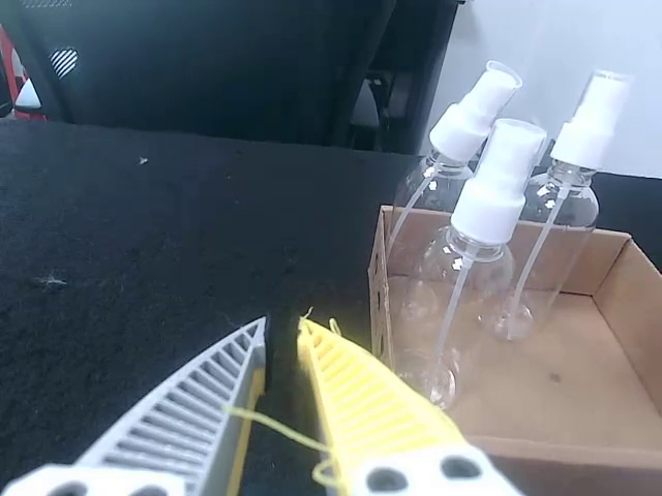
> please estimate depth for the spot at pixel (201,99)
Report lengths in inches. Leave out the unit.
22.8
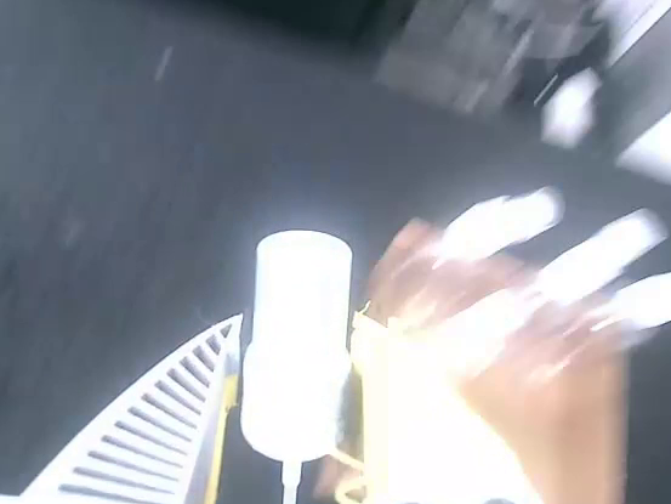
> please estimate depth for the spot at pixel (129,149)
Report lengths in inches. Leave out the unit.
17.1
